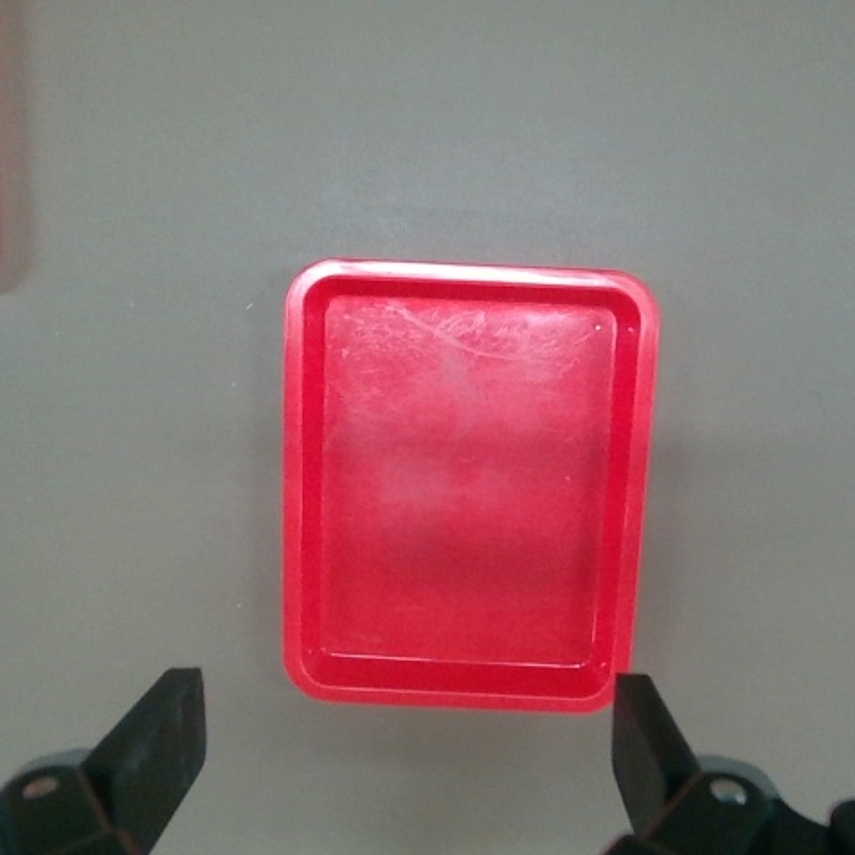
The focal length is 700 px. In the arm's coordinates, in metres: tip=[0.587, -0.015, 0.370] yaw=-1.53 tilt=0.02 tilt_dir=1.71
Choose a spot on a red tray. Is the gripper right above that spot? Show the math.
Red tray: at (470, 404)
Spot straight below the gripper: (453, 455)
Gap right in the image ≈ 0.014 m
Gap up in the image ≈ 0.039 m
Image right, in the arm's axes = (cos(yaw), sin(yaw)) = (cos(-1.53), sin(-1.53)) = (0.041, -0.999)
Image up, in the arm's axes = (-sin(yaw), cos(yaw)) = (0.999, 0.041)
Move = gap right × image right + gap up × image up = 0.014 × (0.041, -0.999) + 0.039 × (0.999, 0.041) = (0.040, -0.012) m
Goal = tip + move = (0.587, -0.015) + (0.040, -0.012) = (0.627, -0.027) m
Length of the move = √(0.040² + (-0.012)²) = 0.042 m
Lined up (within 0.02 m)? 0.042 ≥ 0.02, so no
